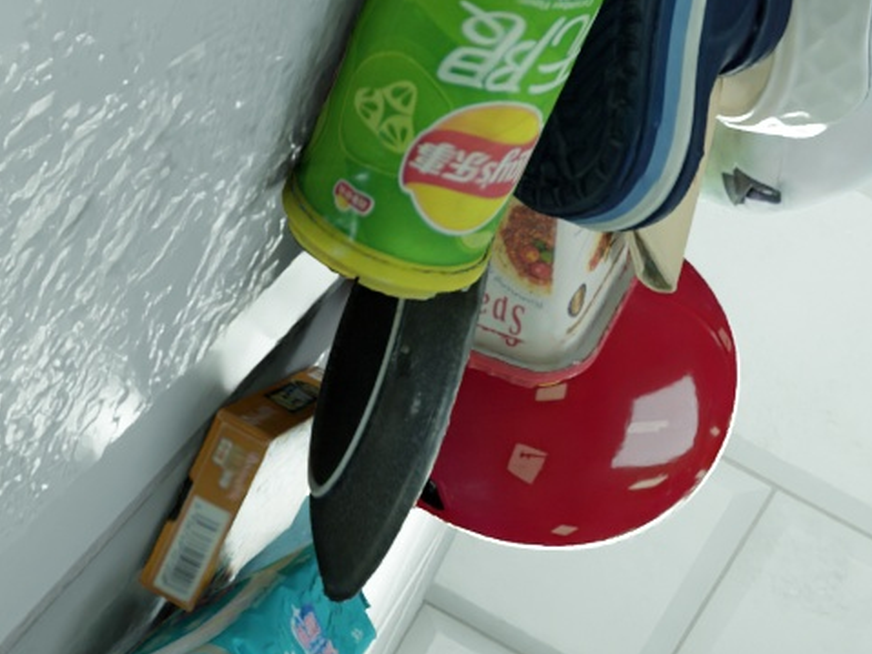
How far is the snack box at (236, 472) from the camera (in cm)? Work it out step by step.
Edges: (307, 368), (168, 603)
Real span ~ 11.4 cm
Span in pixels = sqrt((307 - 168)**2 + (603 - 368)**2) = 273 px
Focal length ~ 1670 px
Distance from the camera = focal length * real span / span in pixels = 1670 * 11.4 / 273 = 69.7 cm
